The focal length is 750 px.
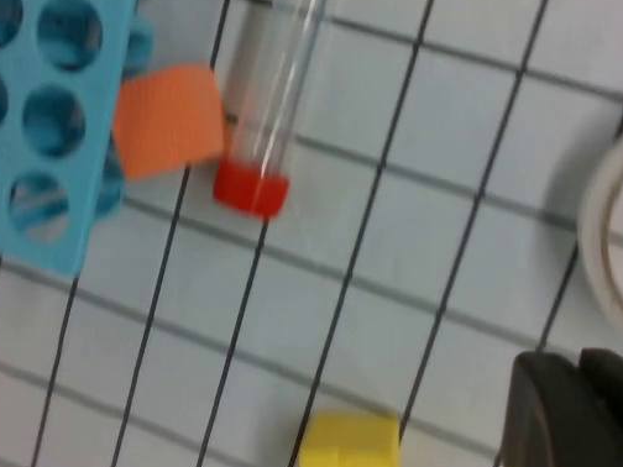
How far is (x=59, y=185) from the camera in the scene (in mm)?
275

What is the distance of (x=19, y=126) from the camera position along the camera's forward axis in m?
0.27

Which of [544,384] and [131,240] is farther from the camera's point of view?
[131,240]

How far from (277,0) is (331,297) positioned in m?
0.12

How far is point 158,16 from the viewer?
306mm

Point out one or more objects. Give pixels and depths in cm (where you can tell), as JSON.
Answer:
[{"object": "orange cube", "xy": [168, 121], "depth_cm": 27.5}, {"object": "red cap", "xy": [251, 188], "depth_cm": 29.0}, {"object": "clear test tube", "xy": [282, 85]}]

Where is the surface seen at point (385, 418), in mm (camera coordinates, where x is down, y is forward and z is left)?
(75, 310, -30)

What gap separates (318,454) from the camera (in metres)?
0.29

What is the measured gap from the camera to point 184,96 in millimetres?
274

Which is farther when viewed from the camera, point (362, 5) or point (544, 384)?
point (362, 5)

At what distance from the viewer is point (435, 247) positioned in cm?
29.6

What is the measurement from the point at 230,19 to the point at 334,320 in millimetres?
129

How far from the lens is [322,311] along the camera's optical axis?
1.017 feet

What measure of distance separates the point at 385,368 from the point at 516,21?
143 millimetres

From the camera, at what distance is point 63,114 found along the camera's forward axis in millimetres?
290

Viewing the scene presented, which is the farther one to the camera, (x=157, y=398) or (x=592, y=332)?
(x=157, y=398)

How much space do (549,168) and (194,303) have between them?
0.503ft

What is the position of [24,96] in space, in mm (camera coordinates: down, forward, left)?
(-50, 270, 105)
